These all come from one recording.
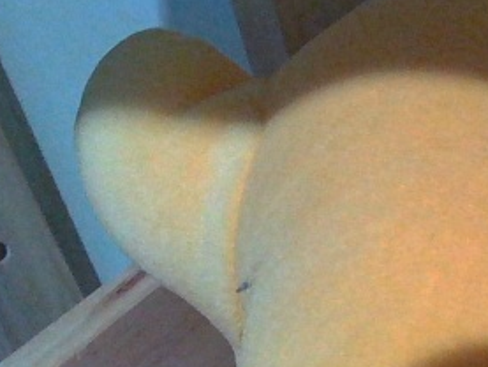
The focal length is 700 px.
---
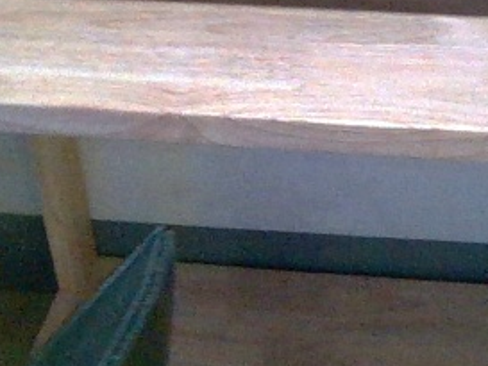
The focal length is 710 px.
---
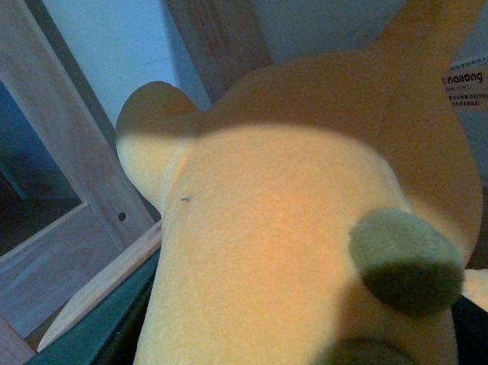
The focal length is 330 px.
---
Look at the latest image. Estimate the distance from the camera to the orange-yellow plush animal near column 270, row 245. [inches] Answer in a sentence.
Along the camera's viewing axis, the orange-yellow plush animal near column 270, row 245 is 2.4in out.
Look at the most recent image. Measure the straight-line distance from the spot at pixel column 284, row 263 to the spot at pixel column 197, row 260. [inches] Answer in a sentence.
The straight-line distance between the spot at pixel column 284, row 263 and the spot at pixel column 197, row 260 is 0.7in.
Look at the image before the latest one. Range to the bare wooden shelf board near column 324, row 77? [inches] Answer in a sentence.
The photo places the bare wooden shelf board near column 324, row 77 at a depth of 12.5in.
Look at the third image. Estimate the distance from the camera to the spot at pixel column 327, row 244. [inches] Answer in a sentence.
The distance between the camera and the spot at pixel column 327, row 244 comes out to 2.4in.
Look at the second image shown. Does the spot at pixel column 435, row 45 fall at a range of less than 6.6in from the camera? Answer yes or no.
No
